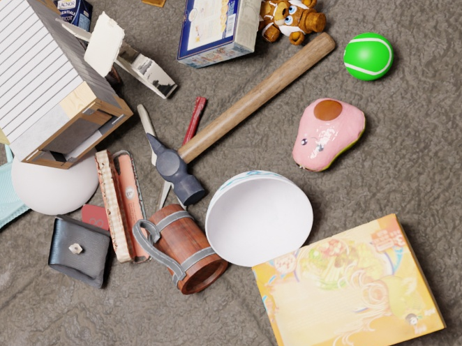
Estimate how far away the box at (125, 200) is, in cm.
100.2
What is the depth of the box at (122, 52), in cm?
99.0
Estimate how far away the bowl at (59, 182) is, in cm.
104.7
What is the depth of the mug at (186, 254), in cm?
91.4
